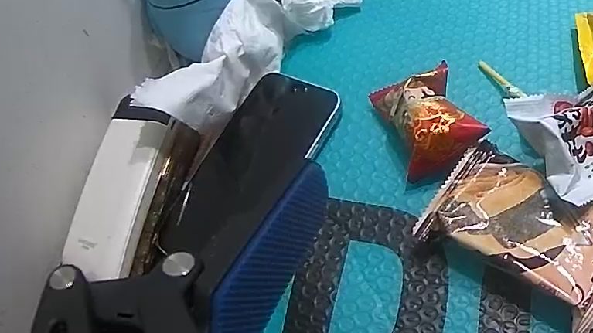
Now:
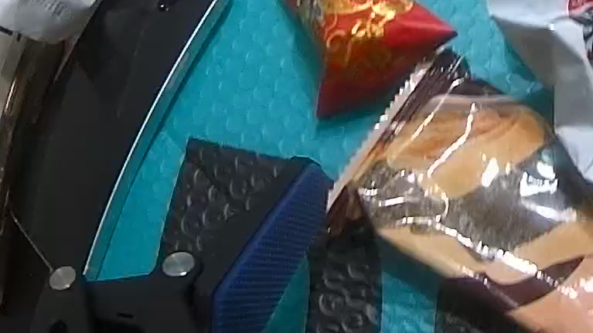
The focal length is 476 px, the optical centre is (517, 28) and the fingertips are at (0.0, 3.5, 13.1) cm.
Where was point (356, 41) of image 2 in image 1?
[433, 135]
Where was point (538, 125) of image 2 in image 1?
[538, 177]
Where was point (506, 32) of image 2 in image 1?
[519, 129]
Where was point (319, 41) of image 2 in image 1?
[410, 135]
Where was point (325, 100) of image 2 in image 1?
[413, 170]
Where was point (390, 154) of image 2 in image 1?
[455, 194]
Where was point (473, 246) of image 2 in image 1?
[502, 240]
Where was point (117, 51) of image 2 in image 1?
[245, 144]
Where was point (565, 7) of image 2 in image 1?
[551, 111]
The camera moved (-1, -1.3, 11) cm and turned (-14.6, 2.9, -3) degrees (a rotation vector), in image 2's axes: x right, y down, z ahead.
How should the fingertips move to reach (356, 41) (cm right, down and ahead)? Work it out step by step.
Same point in image 1: (433, 135)
Lens distortion: small
With the camera's turn undone = (433, 135) rotated by (14.6, -2.9, 3) degrees = (408, 7)
Parallax in x = 408 - 356 = 52 px
Pixels from centre = 408 - 517 = -109 px
Depth = (focal length · move right - pixels from centre · move ahead) / parallax = (476 · (-1) - (-109) · 11) / 52 = (-476 - (-1199)) / 52 = 723 / 52 = 13.9 cm
Right of the camera ≈ -4.9 cm
Down from the camera ≈ 0.4 cm
Offset = (right, down, depth) - fingertips = (-4.9, 0.4, 13.9) - (0.0, 3.5, 13.1) = (-4.9, -3.1, 0.8) cm
Would the fingertips close on that exact spot? no
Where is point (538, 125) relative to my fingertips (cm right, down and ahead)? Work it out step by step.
Same point in image 1: (538, 177)
Lens distortion: too large to triangulate
Depth ≈ 13.3 cm
Right of the camera = (x - centre x) · depth / focal length = (538 - 517) · 13.3 / 476 = 0.6 cm
Down from the camera = (y - centre y) · depth / focal length = (125 - 28) · 13.3 / 476 = 2.7 cm
Offset = (right, down, depth) - fingertips = (0.6, 2.7, 13.3) - (0.0, 3.5, 13.1) = (0.6, -0.8, 0.2) cm
Would the fingertips close on that exact spot? yes
